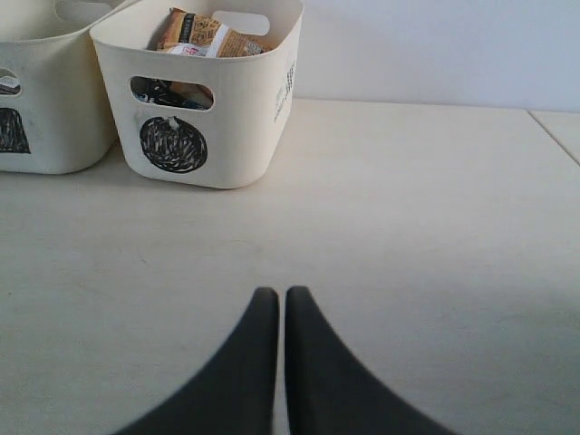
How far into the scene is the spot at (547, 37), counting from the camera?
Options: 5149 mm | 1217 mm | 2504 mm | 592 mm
592 mm
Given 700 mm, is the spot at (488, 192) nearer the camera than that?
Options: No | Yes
Yes
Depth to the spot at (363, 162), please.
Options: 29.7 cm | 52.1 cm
52.1 cm
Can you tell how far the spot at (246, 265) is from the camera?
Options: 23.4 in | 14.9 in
14.9 in
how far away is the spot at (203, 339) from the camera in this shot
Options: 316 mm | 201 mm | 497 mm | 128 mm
316 mm
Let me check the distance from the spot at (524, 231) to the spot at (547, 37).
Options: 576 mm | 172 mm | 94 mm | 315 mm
315 mm
